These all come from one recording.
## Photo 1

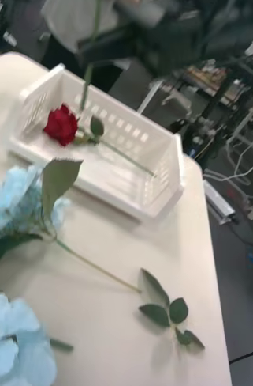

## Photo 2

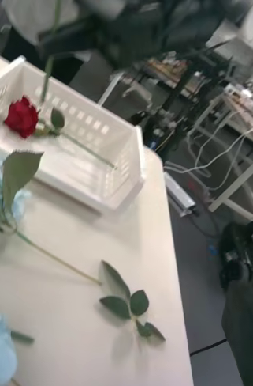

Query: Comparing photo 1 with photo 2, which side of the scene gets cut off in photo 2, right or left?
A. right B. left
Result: B
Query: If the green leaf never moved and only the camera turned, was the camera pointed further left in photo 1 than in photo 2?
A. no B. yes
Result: B
